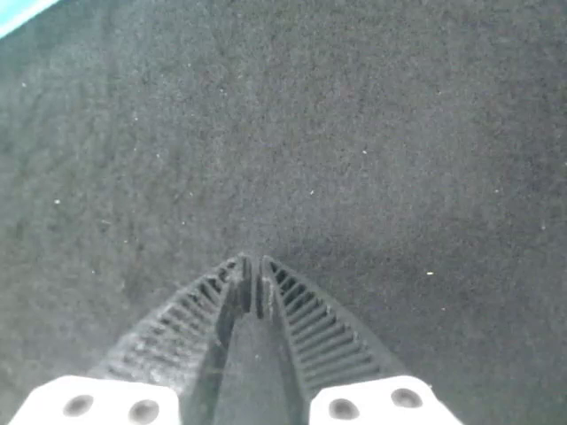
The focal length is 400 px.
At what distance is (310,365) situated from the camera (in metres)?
0.092

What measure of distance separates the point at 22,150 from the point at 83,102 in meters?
0.031

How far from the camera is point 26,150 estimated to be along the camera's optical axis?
162 mm

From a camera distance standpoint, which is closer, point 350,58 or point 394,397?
point 394,397

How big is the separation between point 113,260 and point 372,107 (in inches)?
4.66

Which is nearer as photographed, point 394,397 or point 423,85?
point 394,397

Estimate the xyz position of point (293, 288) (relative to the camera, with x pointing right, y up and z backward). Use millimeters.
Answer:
(1, -22, -115)

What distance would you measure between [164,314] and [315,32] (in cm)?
12.1

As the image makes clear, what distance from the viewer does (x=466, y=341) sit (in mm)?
146

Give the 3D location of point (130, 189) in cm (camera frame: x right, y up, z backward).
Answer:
(-6.4, 1.0, -16.1)

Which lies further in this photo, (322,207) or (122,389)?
(322,207)

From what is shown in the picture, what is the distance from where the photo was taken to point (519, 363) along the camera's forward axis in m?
0.145

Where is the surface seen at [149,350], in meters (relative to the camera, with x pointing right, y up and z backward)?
(-0.032, -0.031, -0.092)

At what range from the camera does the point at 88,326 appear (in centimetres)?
15.7

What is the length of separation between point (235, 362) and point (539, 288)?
0.114 metres

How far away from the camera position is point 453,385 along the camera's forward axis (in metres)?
0.145

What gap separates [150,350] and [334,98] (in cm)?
11.2

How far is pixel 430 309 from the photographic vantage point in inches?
5.81

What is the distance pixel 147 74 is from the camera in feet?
0.536

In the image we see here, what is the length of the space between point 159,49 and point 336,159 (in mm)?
85

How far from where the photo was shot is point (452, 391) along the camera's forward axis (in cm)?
14.5
